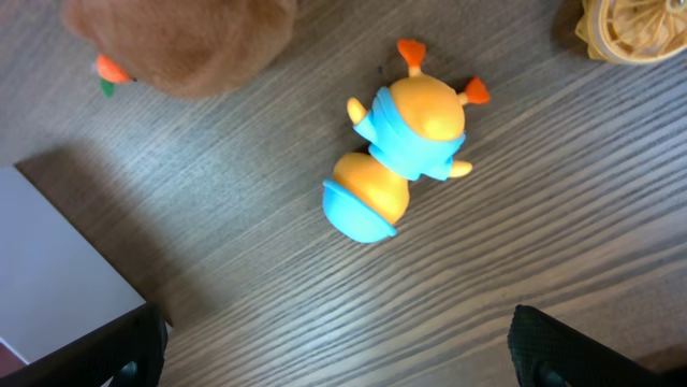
Operator: what is distance of the surface at 522,52 to the camera
Roughly is fine.
Robot: 0.20 meters.
Operator: Can you see whether the surface at 619,196 or the surface at 32,85 is farther from the camera?
Robot: The surface at 32,85.
Operator: Is the surface at 220,32 in front of the surface at 486,100, as seen from the camera? (Y/N)
Robot: Y.
Operator: Not the pixel distance, the real one: how far is the surface at 220,32 from the surface at 32,85? Roughly is fine.
Robot: 0.21 meters.
